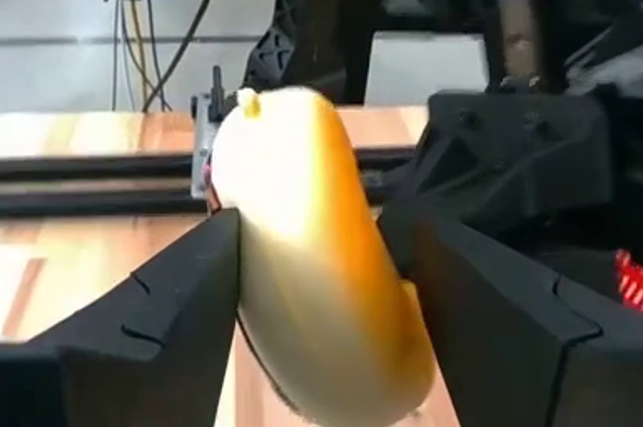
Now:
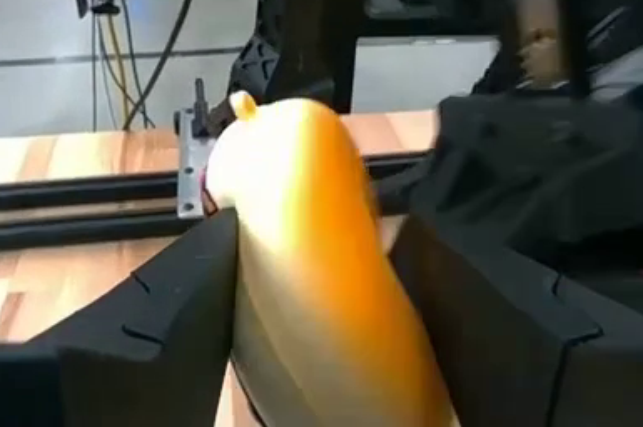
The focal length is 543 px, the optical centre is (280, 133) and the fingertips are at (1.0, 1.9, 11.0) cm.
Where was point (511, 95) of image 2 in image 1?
[492, 91]
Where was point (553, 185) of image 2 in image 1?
[521, 169]
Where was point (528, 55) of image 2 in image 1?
[509, 56]
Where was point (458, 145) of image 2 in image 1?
[445, 134]
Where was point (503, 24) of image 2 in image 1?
[488, 27]
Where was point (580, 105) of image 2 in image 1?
[548, 101]
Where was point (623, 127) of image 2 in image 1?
[582, 120]
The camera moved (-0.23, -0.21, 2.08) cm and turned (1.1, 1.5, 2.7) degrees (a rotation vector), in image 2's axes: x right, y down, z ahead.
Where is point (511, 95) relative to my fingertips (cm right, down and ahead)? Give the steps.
In image 1: (492, 91)
Lens distortion: small
With the camera's turn undone = (492, 91) rotated by (-1.1, -1.5, -2.7) degrees = (474, 92)
Disparity in x = 474 - 511 = -37 px
Pixels from centre = 474 - 280 = 194 px
Depth = (focal length * move right - pixels from centre * move ahead) / disparity = (543 * (-0.23) - 194 * 2.08) / (-37) = (-124.89 - 403.52) / (-37) = -528.41 / (-37) = 14.3 cm
Right of the camera = (x - centre x) * depth / focal length = (511 - 280) * 14.3 / 543 = 6.1 cm
Down from the camera = (y - centre y) * depth / focal length = (95 - 133) * 14.3 / 543 = -1.0 cm
Offset = (right, down, depth) - fingertips = (6.1, -1.0, 14.3) - (1.0, 1.9, 11.0) = (5.1, -2.9, 3.3) cm
Between the fingers? no
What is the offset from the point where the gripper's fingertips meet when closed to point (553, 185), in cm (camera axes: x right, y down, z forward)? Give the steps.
In image 1: (521, 169)
Lens distortion: small
With the camera's turn undone = (521, 169) rotated by (-1.1, -1.5, -2.7) degrees = (506, 168)
Disparity in x = 506 - 553 = -47 px
Pixels from centre = 506 - 280 = 226 px
Depth = (focal length * move right - pixels from centre * move ahead) / disparity = (543 * (-0.23) - 226 * 2.08) / (-47) = (-124.89 - 470.08) / (-47) = -594.97 / (-47) = 12.7 cm
Right of the camera = (x - centre x) * depth / focal length = (553 - 280) * 12.7 / 543 = 6.4 cm
Down from the camera = (y - centre y) * depth / focal length = (185 - 133) * 12.7 / 543 = 1.2 cm
Offset = (right, down, depth) - fingertips = (6.4, 1.2, 12.7) - (1.0, 1.9, 11.0) = (5.4, -0.7, 1.7) cm
Between the fingers? no
